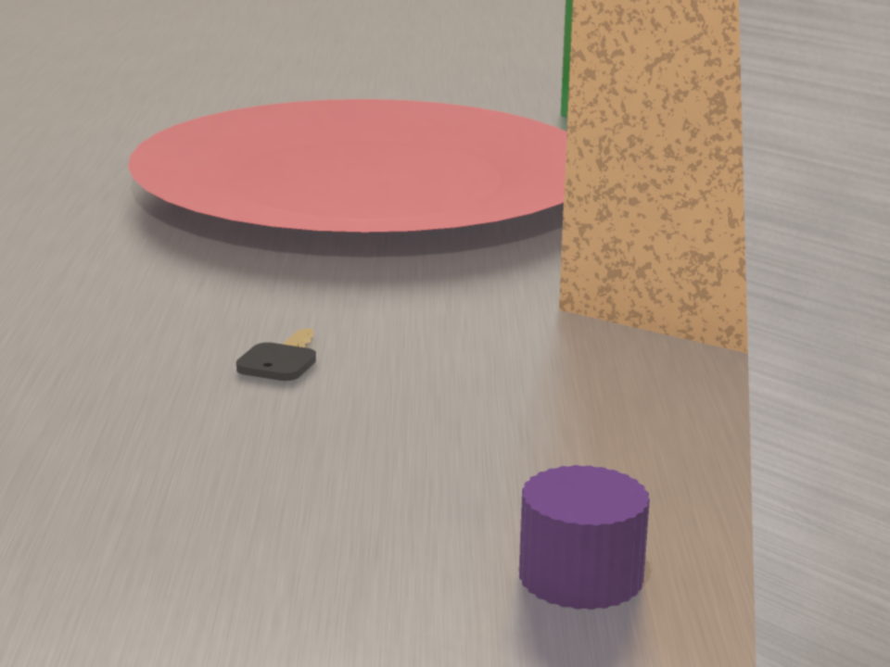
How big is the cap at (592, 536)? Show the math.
Real size ~ 3.9 cm
Edge pixels: (520, 534), (646, 539)
Apparent size = sqrt((646 - 520)**2 + (539 - 534)**2) = 126 px
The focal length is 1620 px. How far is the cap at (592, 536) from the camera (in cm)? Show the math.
Distance = focal length * real size / apparent size = 1620 * 3.9 / 126 = 50.1 cm
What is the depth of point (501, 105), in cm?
107.9
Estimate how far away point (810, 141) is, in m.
0.333
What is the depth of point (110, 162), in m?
0.939
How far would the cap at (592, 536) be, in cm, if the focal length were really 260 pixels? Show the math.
Distance = focal length * real size / apparent size = 260 * 3.9 / 126 = 8.0 cm
